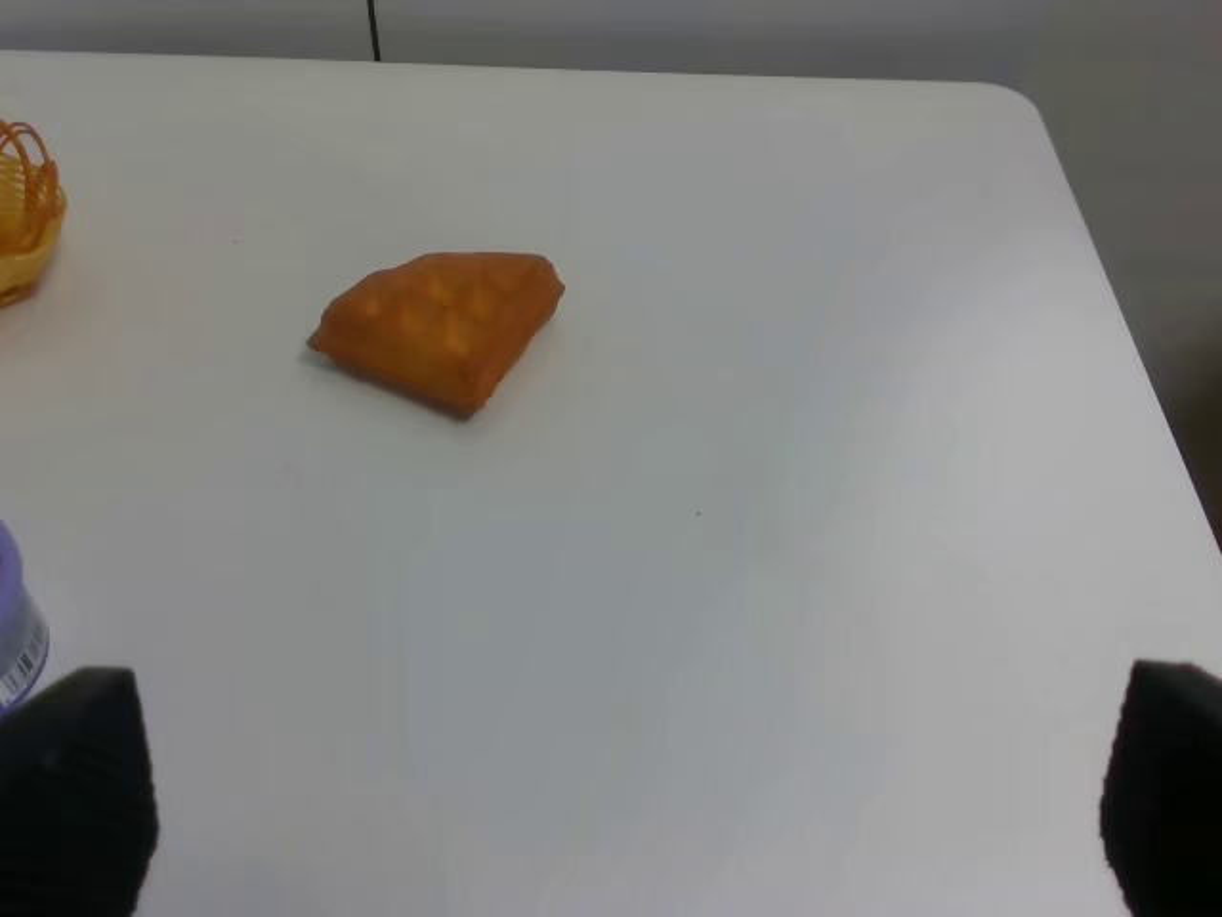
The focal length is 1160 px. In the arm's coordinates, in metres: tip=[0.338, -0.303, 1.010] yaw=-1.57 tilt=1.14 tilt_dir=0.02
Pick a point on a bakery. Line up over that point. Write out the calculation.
Bakery: pixel (442, 331)
Going straight down, the gripper lands: below the picture
Gap right in the picture ~ -0.071 m
Gap up in the picture ~ 0.315 m
Picture right, in the arm's axes = (cos(yaw), sin(yaw)) = (cos(-1.57), sin(-1.57)) = (0.001, -1.000)
Picture up, in the arm's axes = (-sin(yaw), cos(yaw)) = (1.000, 0.001)
Move = gap right * picture right + gap up * picture up = -0.071 * (0.001, -1.000) + 0.315 * (1.000, 0.001) = (0.315, 0.071) m
Target = tip + move = (0.338, -0.303) + (0.315, 0.071) = (0.653, -0.232) m
Length of the move = sqrt(0.315**2 + 0.071**2) = 0.323 m
Lined up already (within 0.02 m)? 0.323 >= 0.02, so no
